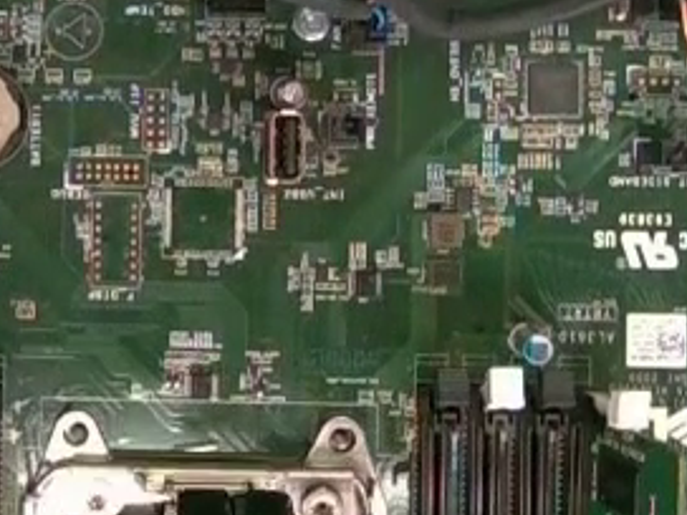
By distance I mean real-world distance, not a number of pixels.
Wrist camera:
How far is it from the spot at pixel (327, 36) over to the spot at pixel (468, 243)? It's about 0.053 metres.
Report the depth value at the spot at pixel (468, 243). 0.220 metres.
Give an estimate of the distance between the spot at pixel (150, 359) and the spot at pixel (375, 29). Approximately 0.083 metres.
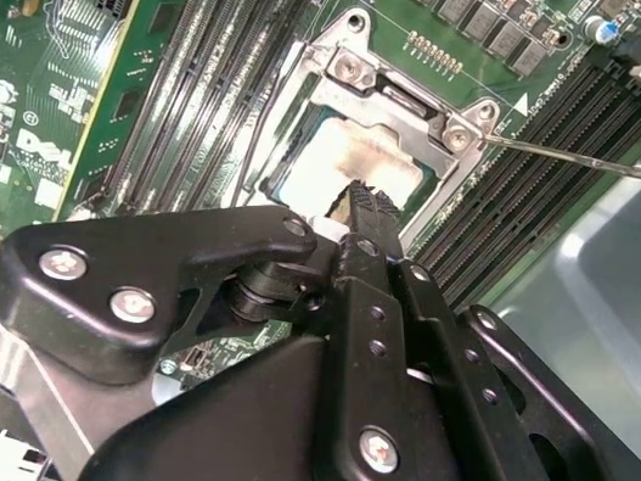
How far is it from the spot at pixel (32, 6) over to the spot at pixel (299, 440)? It's about 0.152 metres.
Report the depth value at the spot at pixel (32, 6). 0.146 metres.
Give an estimate of the distance between the spot at pixel (141, 352) and the spot at pixel (31, 454). Approximately 0.236 metres.
